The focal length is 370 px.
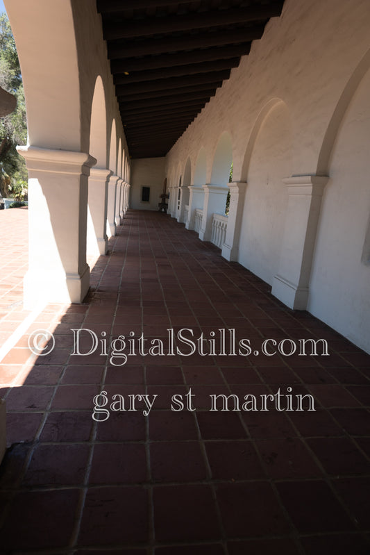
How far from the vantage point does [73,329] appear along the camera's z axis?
13.7ft

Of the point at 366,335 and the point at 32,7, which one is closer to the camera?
the point at 32,7

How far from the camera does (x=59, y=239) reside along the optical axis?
15.8 feet

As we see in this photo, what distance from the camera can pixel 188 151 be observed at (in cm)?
1706

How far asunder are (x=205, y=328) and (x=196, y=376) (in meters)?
1.27

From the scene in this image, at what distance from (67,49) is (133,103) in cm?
781

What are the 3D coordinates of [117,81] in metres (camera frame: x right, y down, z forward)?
(-1.58, -4.60, 8.59)

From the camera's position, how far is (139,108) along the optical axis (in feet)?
39.5

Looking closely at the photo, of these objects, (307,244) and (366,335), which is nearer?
(366,335)

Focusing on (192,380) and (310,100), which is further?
(310,100)

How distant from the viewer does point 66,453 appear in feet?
7.54

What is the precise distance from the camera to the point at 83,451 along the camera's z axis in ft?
7.63

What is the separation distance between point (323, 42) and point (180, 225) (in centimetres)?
1321

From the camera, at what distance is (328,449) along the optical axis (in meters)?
2.57

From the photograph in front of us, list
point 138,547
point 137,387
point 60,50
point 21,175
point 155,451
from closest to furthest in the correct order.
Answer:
1. point 138,547
2. point 155,451
3. point 137,387
4. point 60,50
5. point 21,175

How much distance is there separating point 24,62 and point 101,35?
234 cm

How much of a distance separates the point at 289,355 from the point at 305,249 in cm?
205

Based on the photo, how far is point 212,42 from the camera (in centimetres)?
717

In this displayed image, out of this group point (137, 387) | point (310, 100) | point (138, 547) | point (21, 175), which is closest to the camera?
point (138, 547)

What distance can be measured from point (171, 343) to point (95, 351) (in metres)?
0.85

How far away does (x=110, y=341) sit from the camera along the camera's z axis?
397 centimetres

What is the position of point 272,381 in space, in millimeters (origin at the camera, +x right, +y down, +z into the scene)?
(821, 977, 3426)

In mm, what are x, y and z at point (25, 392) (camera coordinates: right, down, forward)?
(-1260, 909, 2881)
